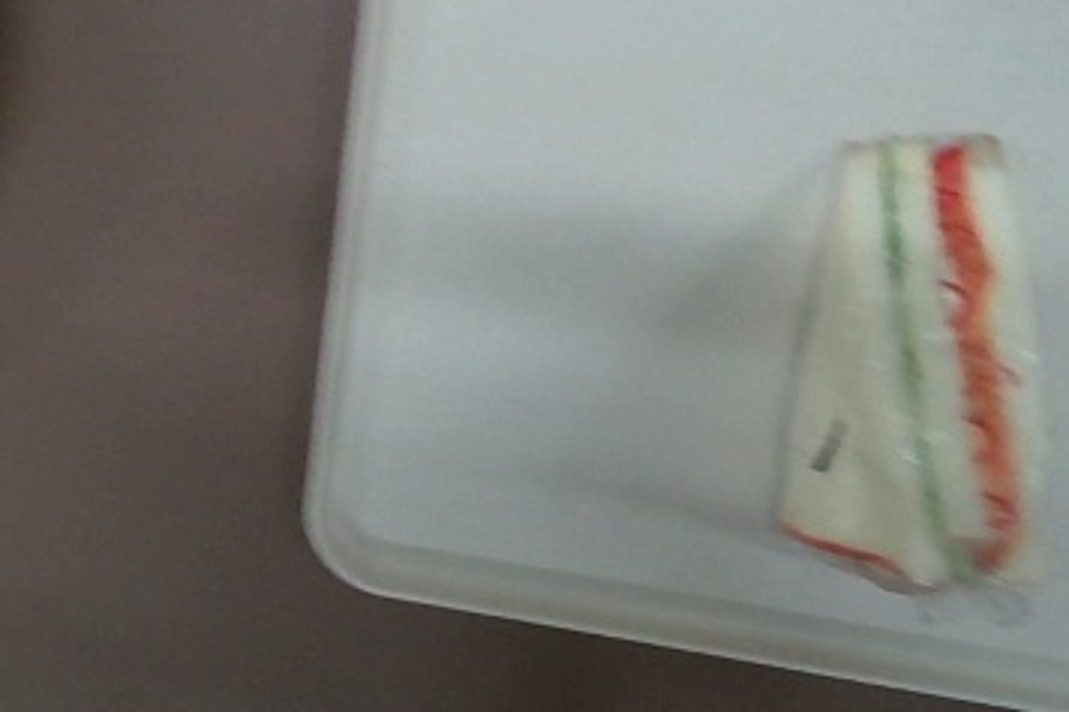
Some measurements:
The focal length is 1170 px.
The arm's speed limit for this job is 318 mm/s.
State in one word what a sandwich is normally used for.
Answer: Eating
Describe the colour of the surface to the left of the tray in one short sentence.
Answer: The surface is a dull greyish brown.
Work out how far the sandwich seen at (911, 401) is from the camera's viewpoint.
Answer: 0.396 metres
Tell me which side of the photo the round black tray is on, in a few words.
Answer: The tray is white, not round or black.
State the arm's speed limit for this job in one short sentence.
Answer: The arm's speed limit is 318 mm/s.
